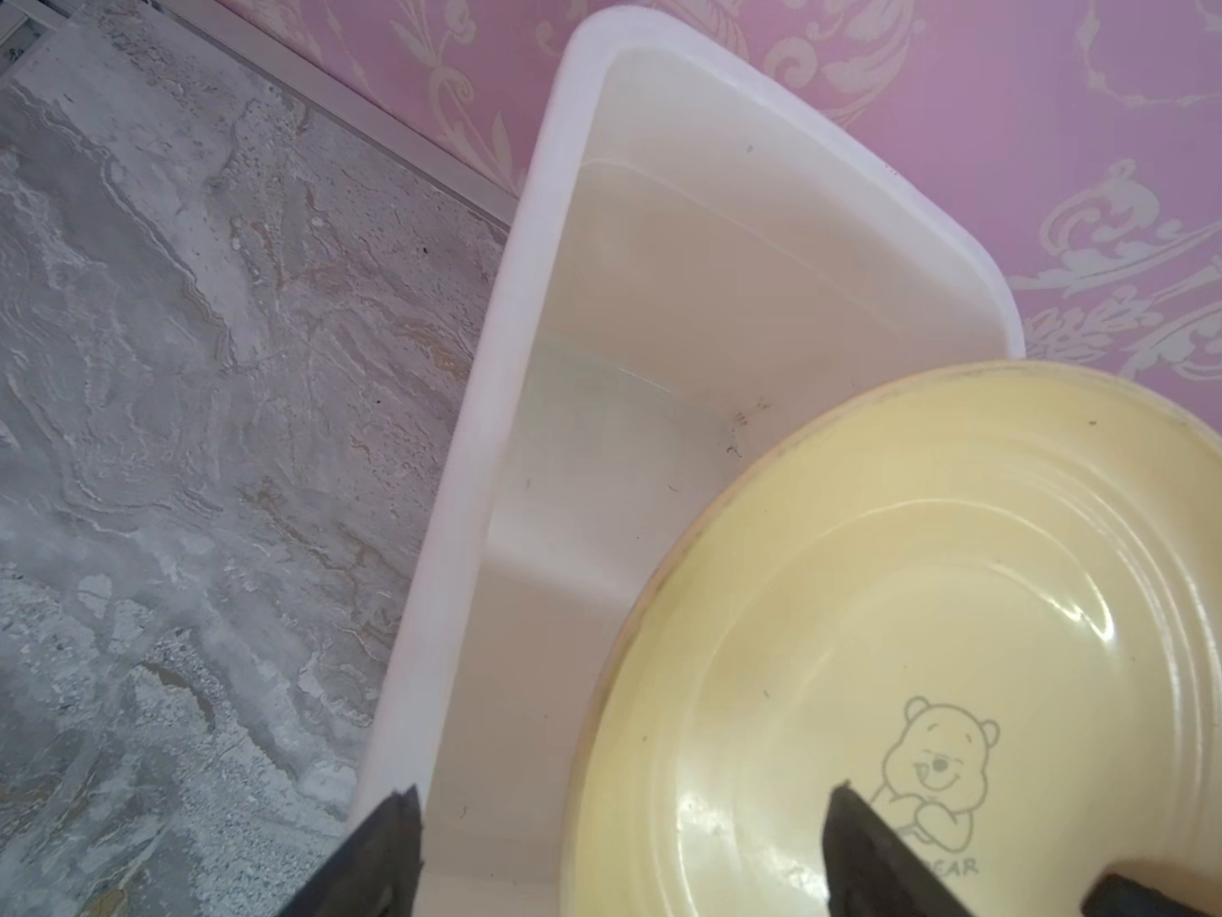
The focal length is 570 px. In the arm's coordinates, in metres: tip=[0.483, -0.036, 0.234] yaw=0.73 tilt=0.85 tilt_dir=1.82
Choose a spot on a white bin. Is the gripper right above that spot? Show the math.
White bin: at (806, 310)
Spot straight below the gripper: (576, 794)
Gap right in the picture ≈ 0.162 m
Gap up in the picture ≈ 0.191 m
Picture right, in the arm's axes = (cos(yaw), sin(yaw)) = (cos(0.73), sin(0.73)) = (0.745, 0.667)
Picture up, in the arm's axes = (-sin(yaw), cos(yaw)) = (-0.667, 0.745)
Move = gap right · picture right + gap up · picture up = 0.162 · (0.745, 0.667) + 0.191 · (-0.667, 0.745) = (-0.007, 0.250) m
Target = tip + move = (0.483, -0.036) + (-0.007, 0.250) = (0.476, 0.214) m
Length of the move = √((-0.007)² + 0.250²) = 0.250 m
Lined up (within 0.02 m)? 0.250 ≥ 0.02, so no
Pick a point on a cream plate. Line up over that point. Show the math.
Cream plate: at (991, 608)
Spot straight below the gripper: (576, 794)
Gap right in the picture ≈ 0.107 m
Gap up in the picture ≈ 0.036 m
Picture right, in the arm's axes = (cos(yaw), sin(yaw)) = (cos(0.73), sin(0.73)) = (0.745, 0.667)
Picture up, in the arm's axes = (-sin(yaw), cos(yaw)) = (-0.667, 0.745)
Move = gap right · picture right + gap up · picture up = 0.107 · (0.745, 0.667) + 0.036 · (-0.667, 0.745) = (0.056, 0.098) m
Target = tip + move = (0.483, -0.036) + (0.056, 0.098) = (0.539, 0.062) m
Length of the move = √(0.056² + 0.098²) = 0.113 m
Lined up before the move (within 0.02 m)? 0.113 ≥ 0.02, so no
